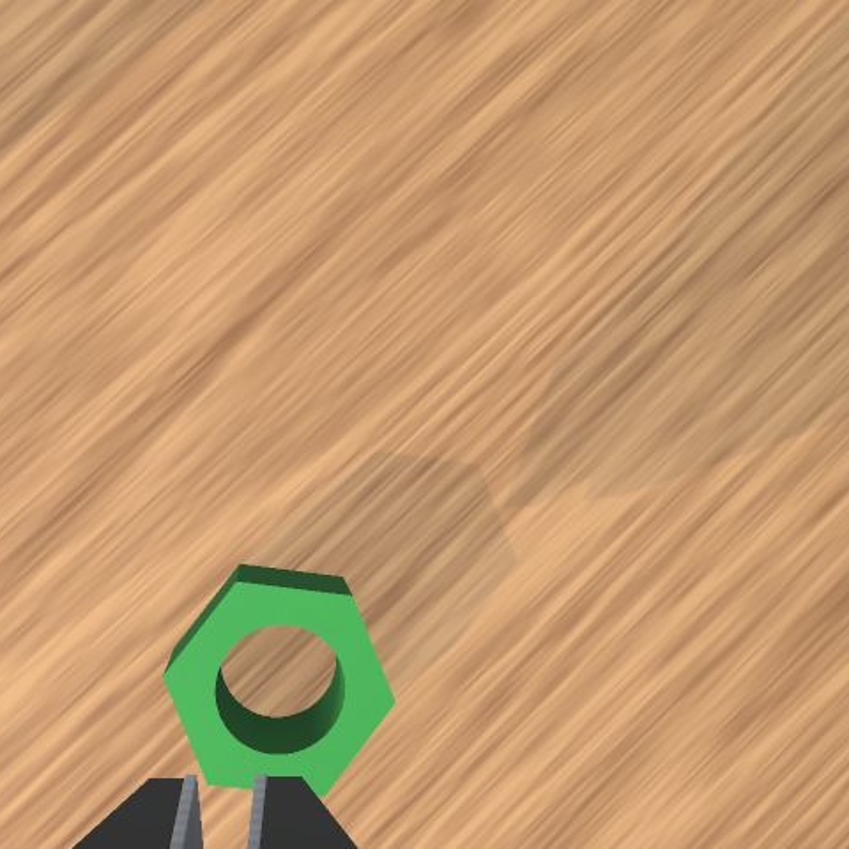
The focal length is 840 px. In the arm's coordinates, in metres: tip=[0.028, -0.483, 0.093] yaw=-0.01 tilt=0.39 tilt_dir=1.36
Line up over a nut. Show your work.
Nut: at (296, 736)
Where the gripper would land: (236, 749)
Gap right in the image ≈ 0.010 m
Gap up in the image ≈ 0.000 m
Image right, in the arm's axes = (cos(yaw), sin(yaw)) = (cos(-0.01), sin(-0.01)) = (1.000, -0.010)
Image up, in the arm's axes = (-sin(yaw), cos(yaw)) = (0.010, 1.000)
Move = gap right × image right + gap up × image up = 0.010 × (1.000, -0.010) + 0.000 × (0.010, 1.000) = (0.010, 0.000) m
Target = tip + move = (0.028, -0.483) + (0.010, 0.000) = (0.038, -0.483) m
Length of the move = √(0.010² + 0.000²) = 0.010 m
Already lined up (within 0.02 m)? 0.010 < 0.02, so yes
